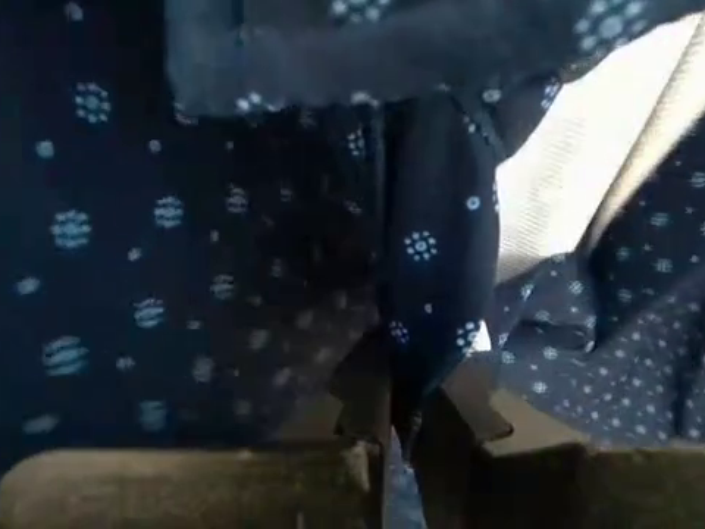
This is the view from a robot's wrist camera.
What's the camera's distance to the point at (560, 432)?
The camera is separated from the point at (560, 432) by 6.1 centimeters.
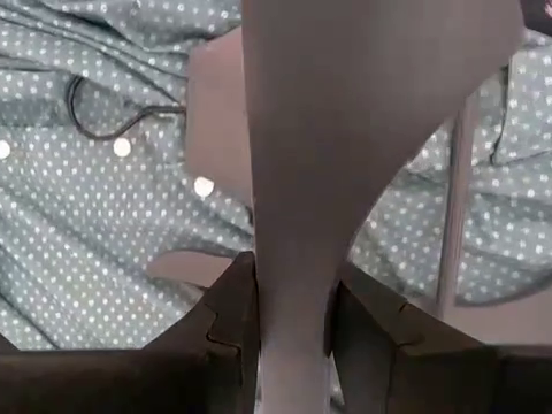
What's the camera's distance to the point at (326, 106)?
The camera is separated from the point at (326, 106) by 6.6 centimeters.
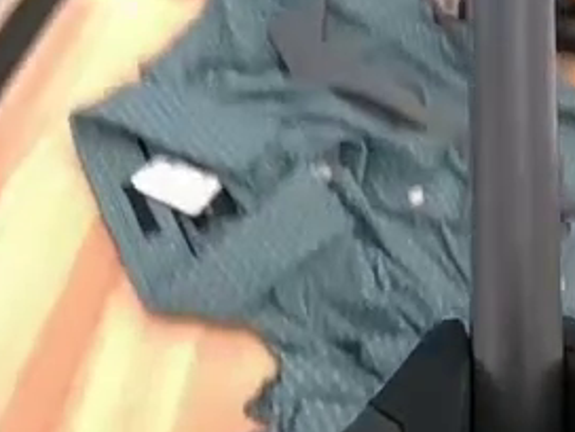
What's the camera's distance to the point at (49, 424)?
The camera is separated from the point at (49, 424) by 41.0 centimeters.
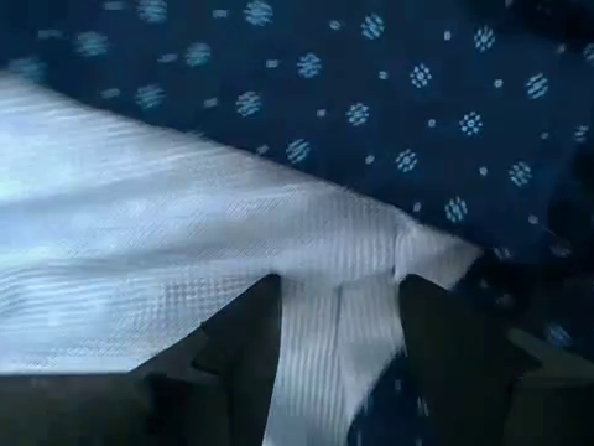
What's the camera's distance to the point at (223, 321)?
The camera is separated from the point at (223, 321) by 7.6 centimeters.
